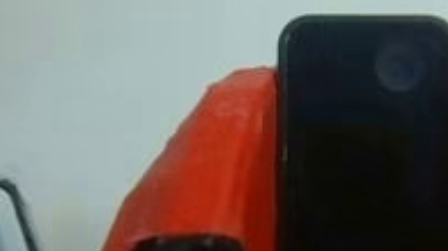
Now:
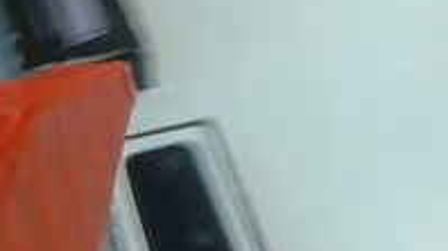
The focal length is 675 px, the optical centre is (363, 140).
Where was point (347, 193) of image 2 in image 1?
hidden
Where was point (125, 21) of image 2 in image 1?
out of view
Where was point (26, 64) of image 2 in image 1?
out of view
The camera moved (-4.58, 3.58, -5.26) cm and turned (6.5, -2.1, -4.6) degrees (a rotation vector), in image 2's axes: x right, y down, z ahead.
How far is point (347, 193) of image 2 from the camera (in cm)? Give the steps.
Same point in image 1: hidden, so can't triangulate
Depth by eye ≈ 29.1 cm
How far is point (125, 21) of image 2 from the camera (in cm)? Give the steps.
Same point in image 1: out of view, so can't triangulate
Depth by eye ≈ 29.3 cm
